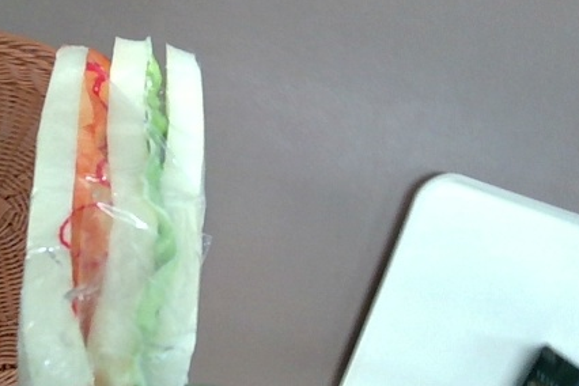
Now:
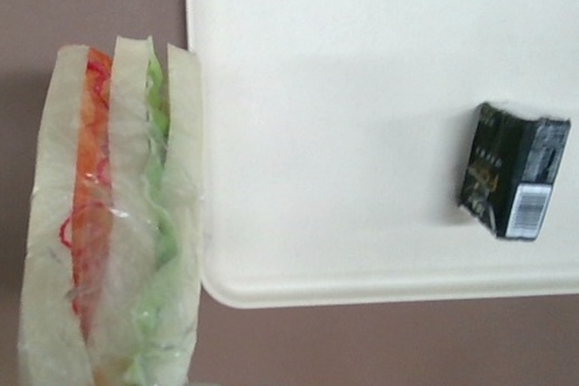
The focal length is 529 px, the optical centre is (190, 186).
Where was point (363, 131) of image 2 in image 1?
[470, 336]
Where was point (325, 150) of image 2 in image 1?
[443, 340]
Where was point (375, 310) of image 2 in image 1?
out of view
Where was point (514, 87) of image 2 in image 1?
[566, 340]
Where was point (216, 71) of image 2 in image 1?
[398, 269]
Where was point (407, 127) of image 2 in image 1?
[496, 342]
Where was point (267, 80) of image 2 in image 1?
[425, 285]
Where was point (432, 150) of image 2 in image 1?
[507, 362]
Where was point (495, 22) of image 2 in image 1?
[566, 297]
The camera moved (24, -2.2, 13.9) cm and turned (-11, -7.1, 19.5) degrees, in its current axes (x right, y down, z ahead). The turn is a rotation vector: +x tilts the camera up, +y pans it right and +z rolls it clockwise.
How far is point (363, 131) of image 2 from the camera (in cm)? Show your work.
Same point in image 1: (470, 336)
Lens distortion: small
Corrected for the turn = (470, 336) rotated by (11, 7.1, -19.5) degrees = (573, 122)
Disparity in x = 573 - 363 = 210 px
Pixels from centre = 573 - 190 = 383 px
Depth = (focal length * move right - pixels from centre * move ahead) / disparity = (529 * 24 - 383 * 13.9) / 210 = (12696 - 5323.7) / 210 = 7372.3 / 210 = 35.1 cm
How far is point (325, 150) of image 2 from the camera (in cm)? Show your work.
Same point in image 1: (443, 340)
Lens distortion: small
Corrected for the turn = (443, 340) rotated by (11, 7.1, -19.5) degrees = (544, 135)
Disparity in x = 544 - 325 = 219 px
Pixels from centre = 544 - 190 = 354 px
Depth = (focal length * move right - pixels from centre * move ahead) / disparity = (529 * 24 - 354 * 13.9) / 219 = (12696 - 4920.6) / 219 = 7775.4 / 219 = 35.5 cm
